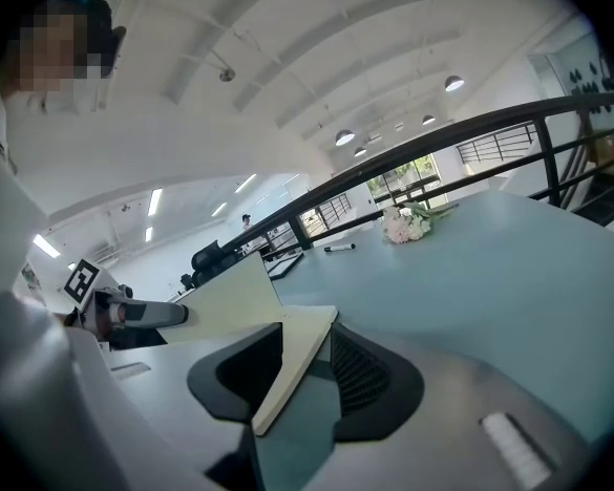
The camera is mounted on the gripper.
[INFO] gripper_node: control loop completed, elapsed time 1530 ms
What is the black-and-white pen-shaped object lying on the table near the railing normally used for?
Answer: It appears to be a marker, which is normally used for writing or drawing.
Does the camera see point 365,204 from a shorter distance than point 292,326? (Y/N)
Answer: N
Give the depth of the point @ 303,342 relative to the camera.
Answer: Looking through the camera, the point @ 303,342 is about 0.21 meters away.
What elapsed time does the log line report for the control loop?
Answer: 1530 ms
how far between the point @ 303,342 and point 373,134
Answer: The Euclidean distance from the point @ 303,342 to point 373,134 measures 6.53 meters.
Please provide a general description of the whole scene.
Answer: The photo shows a bright indoor space with white walls and a white ceiling fitted with lights, seen from a gripper above a blue-green tabletop. The gripper's dark jaws are around the edge of a pale, flat, folded object, and other items rest on the table beside a black railing. Another device bearing a square black-and-white marker is visible on the left.
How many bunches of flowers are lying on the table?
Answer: There is one bunch of flowers on the table.
